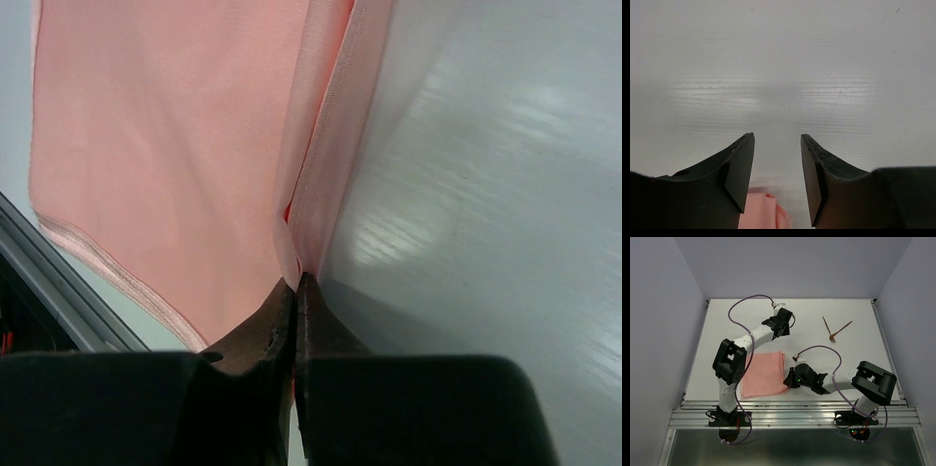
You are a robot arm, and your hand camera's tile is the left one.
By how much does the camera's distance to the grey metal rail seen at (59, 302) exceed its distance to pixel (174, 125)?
My estimate is 9.4 centimetres.
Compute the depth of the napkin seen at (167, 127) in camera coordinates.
The napkin seen at (167, 127) sits about 18.1 centimetres away.
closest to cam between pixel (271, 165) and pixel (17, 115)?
Pixel (271, 165), I think.
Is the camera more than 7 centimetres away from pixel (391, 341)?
Yes
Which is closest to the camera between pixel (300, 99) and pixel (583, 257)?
That would be pixel (583, 257).
